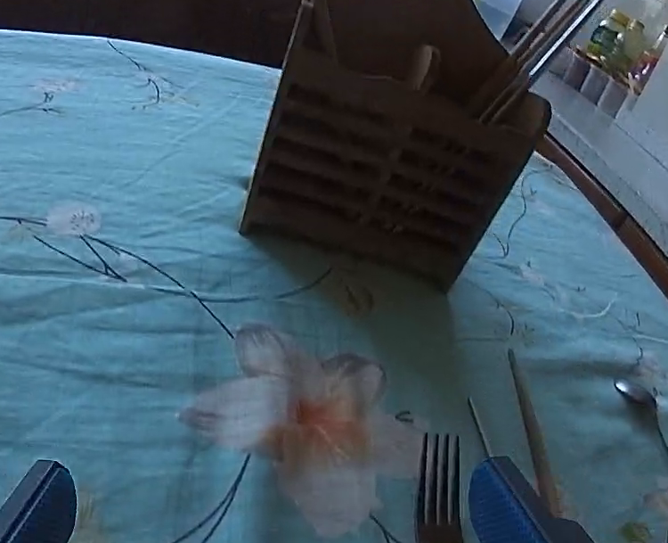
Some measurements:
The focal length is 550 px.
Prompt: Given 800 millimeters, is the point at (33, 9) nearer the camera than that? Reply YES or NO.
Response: NO

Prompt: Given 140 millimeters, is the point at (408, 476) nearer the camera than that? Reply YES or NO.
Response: NO

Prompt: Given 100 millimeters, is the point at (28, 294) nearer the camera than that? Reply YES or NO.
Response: NO

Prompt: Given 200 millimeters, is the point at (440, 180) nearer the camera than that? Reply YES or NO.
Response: NO

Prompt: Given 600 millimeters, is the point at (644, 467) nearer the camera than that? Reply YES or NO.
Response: YES

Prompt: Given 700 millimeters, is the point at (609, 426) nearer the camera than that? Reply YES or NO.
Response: YES

